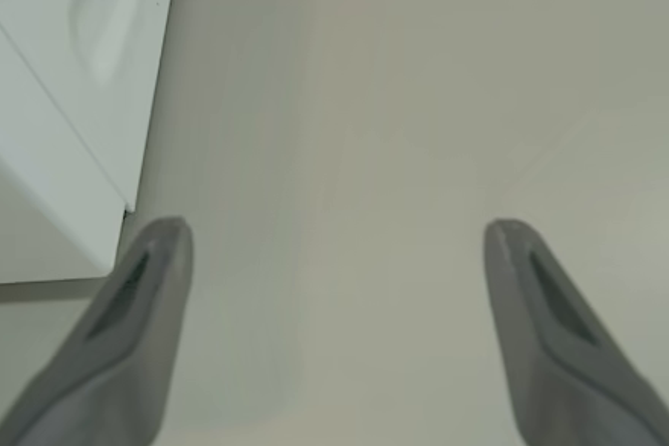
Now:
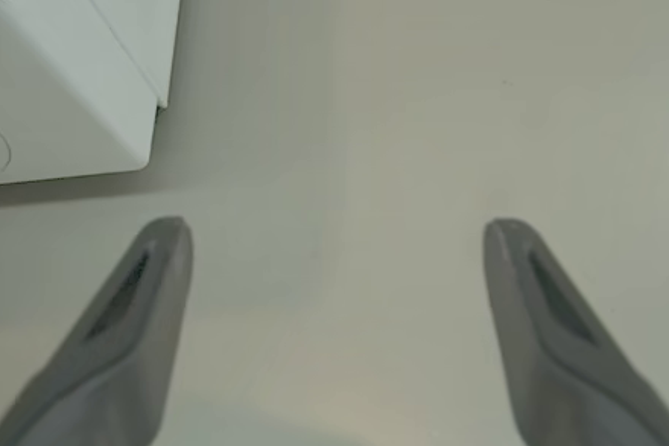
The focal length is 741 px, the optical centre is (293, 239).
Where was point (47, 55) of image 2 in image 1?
[17, 172]
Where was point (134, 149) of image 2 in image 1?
[98, 257]
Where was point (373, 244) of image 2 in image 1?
[335, 357]
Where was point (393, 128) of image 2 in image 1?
[357, 240]
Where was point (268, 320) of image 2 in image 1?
[228, 434]
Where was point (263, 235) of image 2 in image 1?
[226, 344]
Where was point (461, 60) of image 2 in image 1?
[424, 174]
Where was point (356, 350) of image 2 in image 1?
out of view
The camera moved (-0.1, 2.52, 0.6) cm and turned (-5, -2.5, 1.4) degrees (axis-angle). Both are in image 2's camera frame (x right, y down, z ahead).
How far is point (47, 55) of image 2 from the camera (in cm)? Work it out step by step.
Same point in image 1: (17, 172)
Lens distortion: small
With the camera's turn undone = (17, 172) rotated by (5, 2.5, -1.4) degrees = (48, 114)
Shift in y = 114 - 55 = 59 px
Pixels from centre = 114 - 239 = -125 px
Depth = (focal length · move down - pixels from centre · move ahead) / shift = (741 · 2.52 - (-125) · 0.6) / 59 = (1867.32 - (-75)) / 59 = 1942.32 / 59 = 32.9 cm
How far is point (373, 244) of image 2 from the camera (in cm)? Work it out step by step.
Same point in image 1: (335, 357)
Lens distortion: small
With the camera's turn undone = (335, 357) rotated by (5, 2.5, -1.4) degrees = (369, 290)
Shift in y = 290 - 244 = 46 px
Pixels from centre = 290 - 239 = 51 px
Depth = (focal length · move down - pixels from centre · move ahead) / shift = (741 · 2.52 - 51 · 0.6) / 46 = (1867.32 - 30.6) / 46 = 1836.72 / 46 = 39.9 cm
